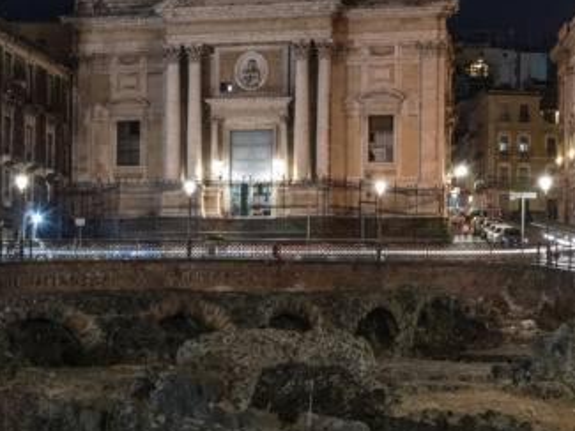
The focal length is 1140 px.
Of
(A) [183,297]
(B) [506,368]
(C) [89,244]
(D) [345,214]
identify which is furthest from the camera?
(D) [345,214]

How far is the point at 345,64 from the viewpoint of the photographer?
64.5 meters

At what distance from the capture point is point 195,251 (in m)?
43.3

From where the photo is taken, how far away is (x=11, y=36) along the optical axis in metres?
63.0

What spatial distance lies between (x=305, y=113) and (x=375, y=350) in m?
30.4

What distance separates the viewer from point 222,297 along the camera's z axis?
3163cm

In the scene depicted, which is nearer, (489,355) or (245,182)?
(489,355)

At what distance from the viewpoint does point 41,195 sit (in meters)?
66.7

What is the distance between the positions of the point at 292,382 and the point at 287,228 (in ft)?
141

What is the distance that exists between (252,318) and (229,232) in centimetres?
2773

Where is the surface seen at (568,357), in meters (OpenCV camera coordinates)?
(4.60, 2.34, 18.93)

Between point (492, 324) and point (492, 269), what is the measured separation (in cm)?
506

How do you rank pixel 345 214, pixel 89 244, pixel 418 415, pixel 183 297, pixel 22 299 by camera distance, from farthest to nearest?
pixel 345 214
pixel 89 244
pixel 183 297
pixel 22 299
pixel 418 415

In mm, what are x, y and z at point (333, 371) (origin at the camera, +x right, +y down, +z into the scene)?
(675, 2316, 16833)

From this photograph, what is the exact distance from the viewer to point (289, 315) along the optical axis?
32846mm

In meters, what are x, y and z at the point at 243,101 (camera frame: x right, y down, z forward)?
(-2.47, -6.29, 63.22)

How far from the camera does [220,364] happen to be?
54.0 feet

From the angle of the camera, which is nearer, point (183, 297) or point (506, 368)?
point (506, 368)

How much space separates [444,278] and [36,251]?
48.5 ft

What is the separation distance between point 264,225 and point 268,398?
142 ft

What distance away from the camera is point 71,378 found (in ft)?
62.1

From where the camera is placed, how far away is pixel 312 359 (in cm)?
1701

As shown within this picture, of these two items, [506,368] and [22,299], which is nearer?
[506,368]
